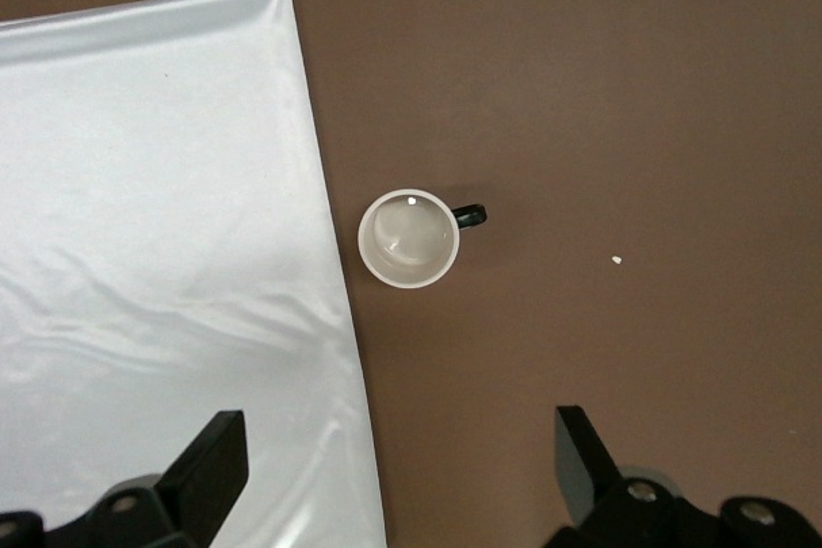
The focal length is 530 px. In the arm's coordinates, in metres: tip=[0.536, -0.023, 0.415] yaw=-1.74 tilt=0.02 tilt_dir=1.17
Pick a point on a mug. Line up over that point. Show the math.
Mug: pixel (408, 230)
Spot straight below the gripper: (431, 238)
Error right in the image ≈ -0.026 m
Error up in the image ≈ 0.009 m
Image right, in the arm's axes = (cos(yaw), sin(yaw)) = (cos(-1.74), sin(-1.74)) = (-0.168, -0.986)
Image up, in the arm's axes = (-sin(yaw), cos(yaw)) = (0.986, -0.168)
Move = error right * image right + error up * image up = -0.026 * (-0.168, -0.986) + 0.009 * (0.986, -0.168) = (0.013, 0.024) m
Goal = tip + move = (0.536, -0.023) + (0.013, 0.024) = (0.549, 0.001) m
Length of the move = sqrt(0.013^2 + 0.024^2) = 0.027 m
Lined up already (within 0.02 m)? 0.027 >= 0.02, so no
